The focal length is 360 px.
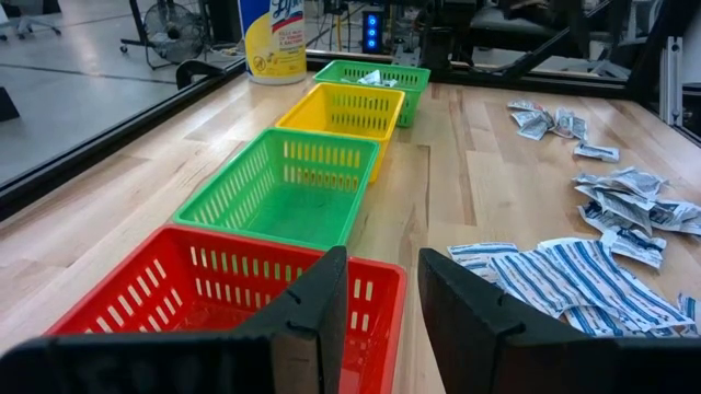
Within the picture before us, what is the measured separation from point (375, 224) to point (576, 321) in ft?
0.58

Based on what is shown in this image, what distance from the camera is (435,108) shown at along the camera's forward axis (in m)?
0.58

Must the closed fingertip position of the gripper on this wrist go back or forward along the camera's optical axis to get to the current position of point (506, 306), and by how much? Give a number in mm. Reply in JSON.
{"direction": "back", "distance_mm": 40}

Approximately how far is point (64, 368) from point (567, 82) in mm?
813

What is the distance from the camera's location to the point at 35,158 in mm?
1738

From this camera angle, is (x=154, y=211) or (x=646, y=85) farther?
(x=646, y=85)

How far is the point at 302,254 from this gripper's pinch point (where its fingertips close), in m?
0.11

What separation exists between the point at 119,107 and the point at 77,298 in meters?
2.42

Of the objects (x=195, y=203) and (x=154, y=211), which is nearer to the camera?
(x=195, y=203)

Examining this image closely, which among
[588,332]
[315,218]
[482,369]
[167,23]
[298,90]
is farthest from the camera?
[167,23]

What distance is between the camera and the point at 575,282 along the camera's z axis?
267 millimetres

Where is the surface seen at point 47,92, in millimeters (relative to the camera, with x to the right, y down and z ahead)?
(-2094, -743, 2401)

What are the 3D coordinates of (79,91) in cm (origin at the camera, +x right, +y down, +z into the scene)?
(-190.1, -76.1, 243.2)

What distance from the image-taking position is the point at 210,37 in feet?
9.62

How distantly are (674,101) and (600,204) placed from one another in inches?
15.98

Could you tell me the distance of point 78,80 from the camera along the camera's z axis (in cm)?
258.7

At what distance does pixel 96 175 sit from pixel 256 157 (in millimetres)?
208

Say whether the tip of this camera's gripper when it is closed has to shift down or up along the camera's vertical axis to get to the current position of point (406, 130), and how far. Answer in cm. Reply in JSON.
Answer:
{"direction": "up", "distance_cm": 12.0}

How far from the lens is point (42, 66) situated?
2.83 metres

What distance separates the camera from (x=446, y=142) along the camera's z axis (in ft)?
1.59

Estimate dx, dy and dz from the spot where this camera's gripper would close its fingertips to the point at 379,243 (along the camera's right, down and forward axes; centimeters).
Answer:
(1.3, 2.0, 21.3)

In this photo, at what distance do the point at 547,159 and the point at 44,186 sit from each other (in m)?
0.58

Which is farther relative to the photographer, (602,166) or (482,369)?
(602,166)

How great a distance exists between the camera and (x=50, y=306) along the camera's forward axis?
0.845 ft

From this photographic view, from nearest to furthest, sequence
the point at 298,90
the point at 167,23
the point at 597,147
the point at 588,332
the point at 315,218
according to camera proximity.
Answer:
1. the point at 588,332
2. the point at 315,218
3. the point at 597,147
4. the point at 298,90
5. the point at 167,23

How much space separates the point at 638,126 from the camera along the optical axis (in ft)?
1.81

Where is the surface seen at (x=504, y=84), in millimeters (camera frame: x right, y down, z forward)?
(298, -229, 696)
